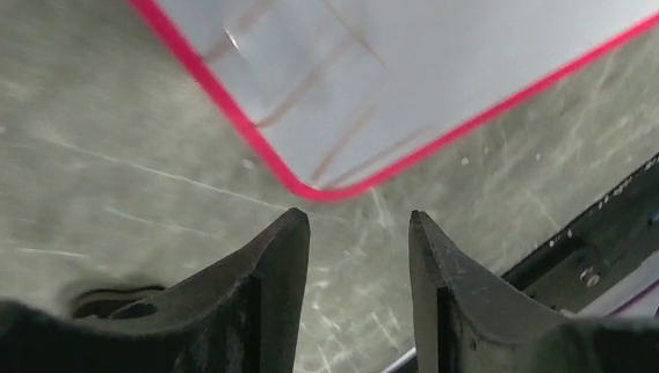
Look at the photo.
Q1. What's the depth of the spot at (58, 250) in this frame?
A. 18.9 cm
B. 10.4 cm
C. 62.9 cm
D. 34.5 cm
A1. A. 18.9 cm

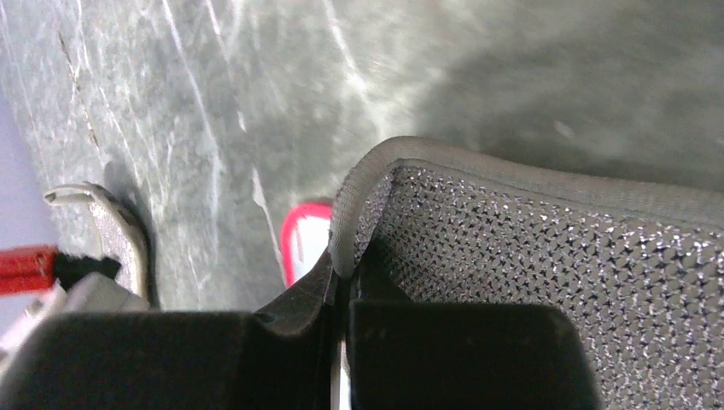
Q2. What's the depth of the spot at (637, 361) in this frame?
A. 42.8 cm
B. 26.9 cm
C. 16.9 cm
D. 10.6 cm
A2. D. 10.6 cm

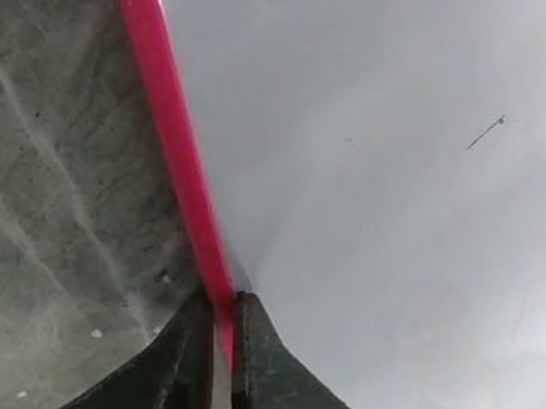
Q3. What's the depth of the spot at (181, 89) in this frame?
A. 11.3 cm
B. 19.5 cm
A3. A. 11.3 cm

